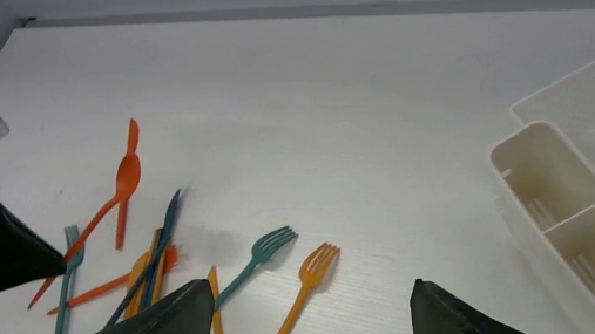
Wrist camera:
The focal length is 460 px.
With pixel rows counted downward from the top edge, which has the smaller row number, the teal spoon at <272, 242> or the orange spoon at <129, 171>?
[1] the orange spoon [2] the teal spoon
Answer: [1]
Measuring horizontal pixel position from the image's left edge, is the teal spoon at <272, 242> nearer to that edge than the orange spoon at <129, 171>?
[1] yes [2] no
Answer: [2]
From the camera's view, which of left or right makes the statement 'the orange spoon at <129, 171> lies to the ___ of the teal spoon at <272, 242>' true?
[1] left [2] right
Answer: [1]
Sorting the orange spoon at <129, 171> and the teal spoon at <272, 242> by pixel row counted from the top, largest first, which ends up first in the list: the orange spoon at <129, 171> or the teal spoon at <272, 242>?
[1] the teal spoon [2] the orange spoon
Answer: [1]
